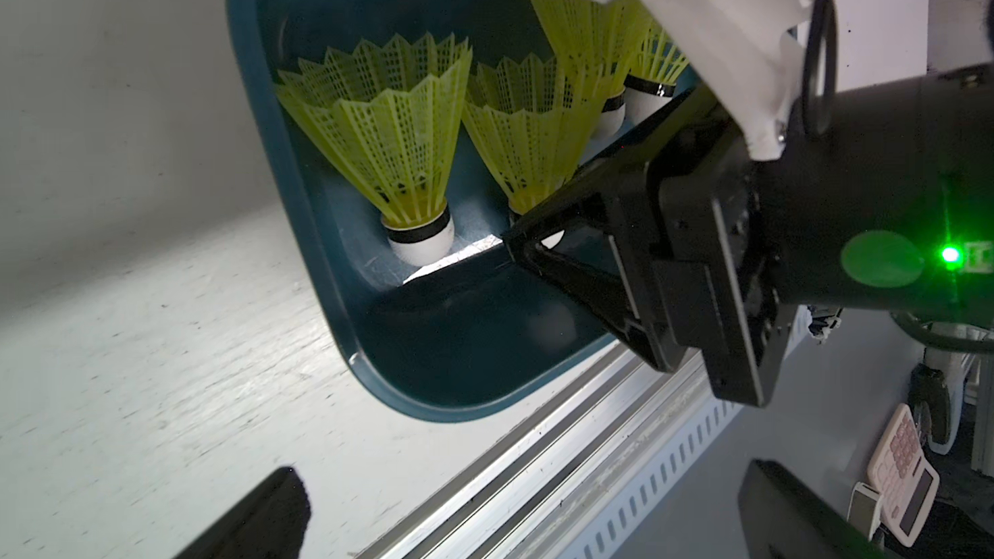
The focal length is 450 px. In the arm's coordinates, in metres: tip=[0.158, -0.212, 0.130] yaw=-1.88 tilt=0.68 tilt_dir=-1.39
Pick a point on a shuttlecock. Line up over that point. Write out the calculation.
Shuttlecock: at (377, 103)
Where the gripper would land: (423, 374)
Error right in the image ≈ -0.006 m
Error up in the image ≈ 0.077 m
Image right, in the arm's axes = (cos(yaw), sin(yaw)) = (cos(-1.88), sin(-1.88)) = (-0.304, -0.953)
Image up, in the arm's axes = (-sin(yaw), cos(yaw)) = (0.953, -0.304)
Move = error right × image right + error up × image up = -0.006 × (-0.304, -0.953) + 0.077 × (0.953, -0.304) = (0.075, -0.018) m
Goal = tip + move = (0.158, -0.212) + (0.075, -0.018) = (0.233, -0.230) m
Length of the move = √(0.075² + (-0.018)²) = 0.077 m
Lined up before moving (within 0.02 m)? 0.077 ≥ 0.02, so no
